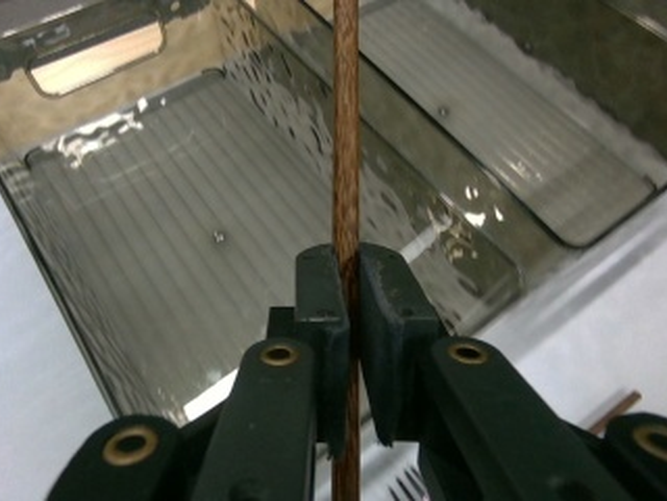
Q: Depth comparison between the point at <557, 261> and the point at <292, 151>: which is farther? Answer in a sentence.
A: Given the point at <557, 261> and the point at <292, 151>, the farther one from the lens is the point at <292, 151>.
Q: By what amount is the point at <15, 142> deeper than the point at <394, 132>? Answer in a sentence.
A: The point at <15, 142> is more remote from the camera than the point at <394, 132> by 4.0 cm.
Q: Find the distance between the point at <618, 176> and the point at <292, 151>. Answer in a sentence.
A: A string stretched from the point at <618, 176> to the point at <292, 151> would measure 21.4 cm.
Q: I want to know how far the point at <618, 176> is from the camera. Answer in a sentence.
A: The camera is separated from the point at <618, 176> by 30.6 cm.
Q: If I'm looking through this camera, how far away is the point at <267, 241>? Answer in a sentence.
A: From where the picture was taken, the point at <267, 241> is about 26.5 cm away.
Q: What's the range from the camera to the point at <203, 197>? Answer in a sentence.
A: The depth of the point at <203, 197> is 27.7 cm.
